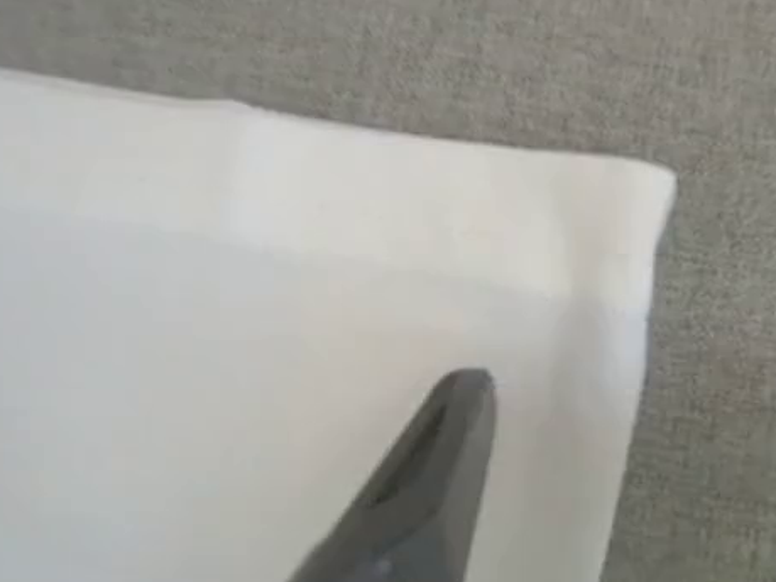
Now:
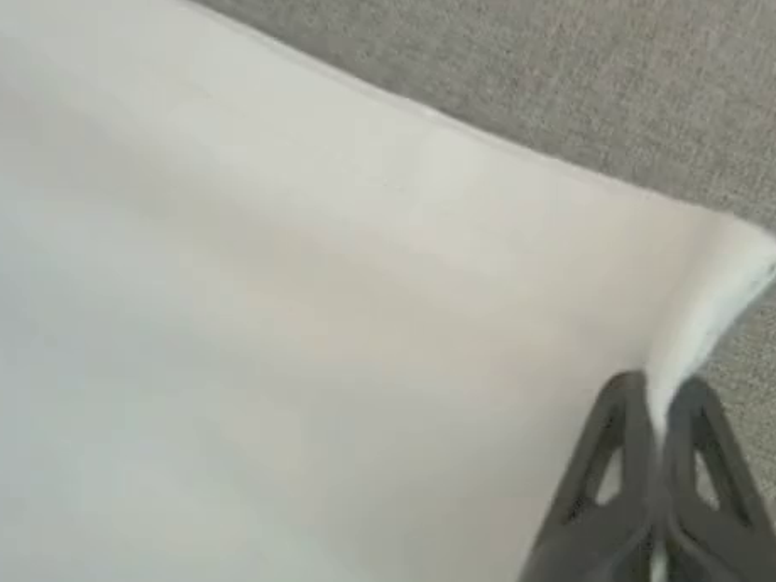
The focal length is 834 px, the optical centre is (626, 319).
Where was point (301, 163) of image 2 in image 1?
[99, 281]
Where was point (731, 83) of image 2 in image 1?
[591, 43]
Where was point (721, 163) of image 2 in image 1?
[596, 149]
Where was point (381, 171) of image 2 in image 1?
[189, 268]
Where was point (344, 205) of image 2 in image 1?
[157, 319]
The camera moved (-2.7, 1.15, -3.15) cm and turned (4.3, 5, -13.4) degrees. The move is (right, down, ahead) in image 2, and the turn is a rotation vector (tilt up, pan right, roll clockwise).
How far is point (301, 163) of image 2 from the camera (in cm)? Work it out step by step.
Match in image 1: (99, 281)
Lens distortion: small
With the camera's turn undone = (99, 281) rotated by (-4.3, -5, 13.4) degrees = (13, 206)
Parallax in x = 13 - 301 = -288 px
Pixels from centre = 13 - 626 = -613 px
Depth = (focal length × move right - pixels from centre × move ahead) / parallax = (834 × (-2.7) - (-613) × (-3.15)) / (-288) = (-2251.8 - 1930.95) / (-288) = -4182.75 / (-288) = 14.5 cm
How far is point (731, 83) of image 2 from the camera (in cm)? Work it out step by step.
Match in image 1: (591, 43)
Lens distortion: small
With the camera's turn undone = (591, 43) rotated by (-4.3, -5, 13.4) degrees = (577, 100)
Parallax in x = 577 - 731 = -154 px
Pixels from centre = 577 - 626 = -49 px
Depth = (focal length × move right - pixels from centre × move ahead) / parallax = (834 × (-2.7) - (-49) × (-3.15)) / (-154) = (-2251.8 - 154.35) / (-154) = -2406.15 / (-154) = 15.6 cm
